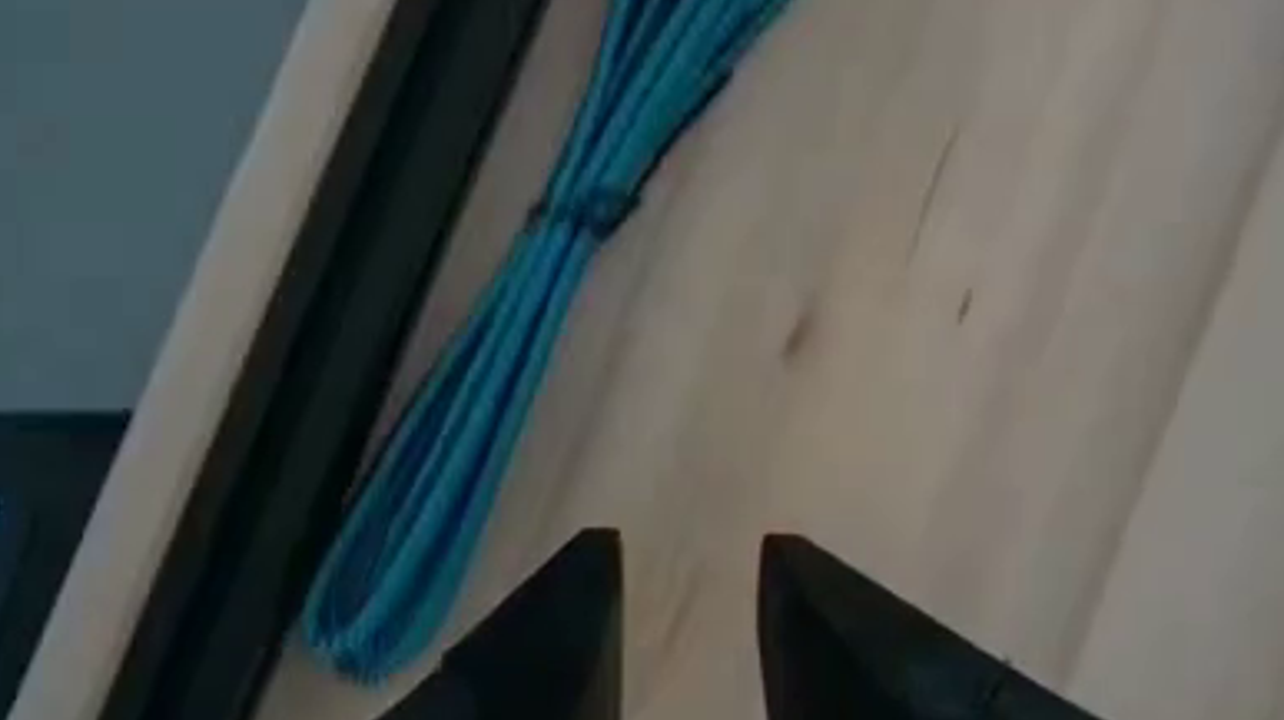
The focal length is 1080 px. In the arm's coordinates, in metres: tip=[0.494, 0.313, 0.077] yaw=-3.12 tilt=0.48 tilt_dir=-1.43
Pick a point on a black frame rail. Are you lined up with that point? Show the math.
Black frame rail: pixel (353, 296)
Spot straight below the gripper: (698, 572)
Error right in the picture ≈ -0.053 m
Error up in the picture ≈ 0.044 m
Picture right, in the arm's axes = (cos(yaw), sin(yaw)) = (cos(-3.12), sin(-3.12)) = (-1.000, -0.022)
Picture up, in the arm's axes = (-sin(yaw), cos(yaw)) = (0.022, -1.000)
Move = error right × picture right + error up × picture up = -0.053 × (-1.000, -0.022) + 0.044 × (0.022, -1.000) = (0.054, -0.043) m
New position = tip + move = (0.494, 0.313) + (0.054, -0.043) = (0.548, 0.270) m
Distance to move = √(0.054² + (-0.043)²) = 0.069 m
Lined up (within 0.02 m)? 0.069 ≥ 0.02, so no
